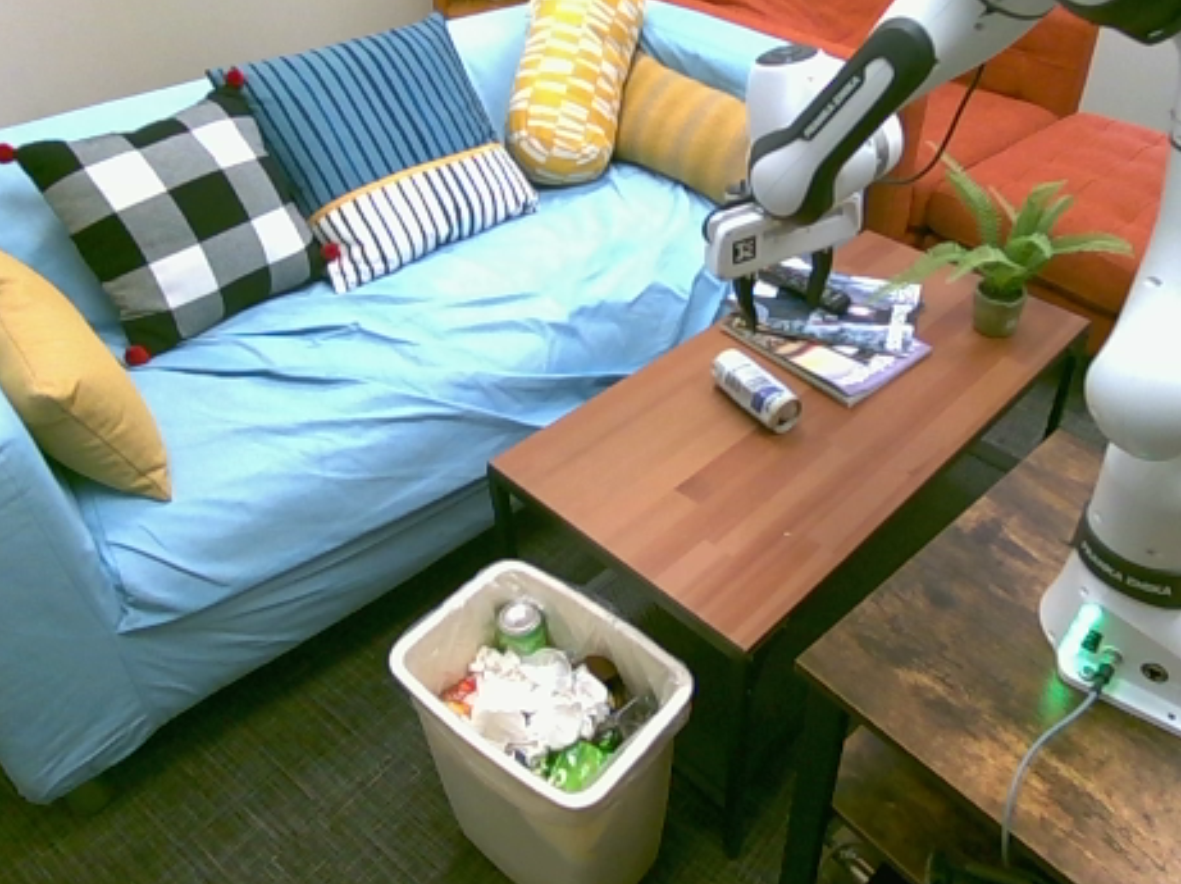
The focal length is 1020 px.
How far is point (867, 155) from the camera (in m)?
1.016
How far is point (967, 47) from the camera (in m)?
0.848
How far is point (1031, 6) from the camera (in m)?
0.809
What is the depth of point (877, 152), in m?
1.024
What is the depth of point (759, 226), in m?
1.160
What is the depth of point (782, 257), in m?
1.203
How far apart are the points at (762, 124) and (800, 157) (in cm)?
13.7
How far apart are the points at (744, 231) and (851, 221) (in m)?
0.150
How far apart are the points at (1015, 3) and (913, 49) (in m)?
0.087
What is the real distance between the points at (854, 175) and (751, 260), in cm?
20.8
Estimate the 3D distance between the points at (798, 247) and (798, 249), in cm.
0.4
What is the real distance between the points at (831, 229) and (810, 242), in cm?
3.0
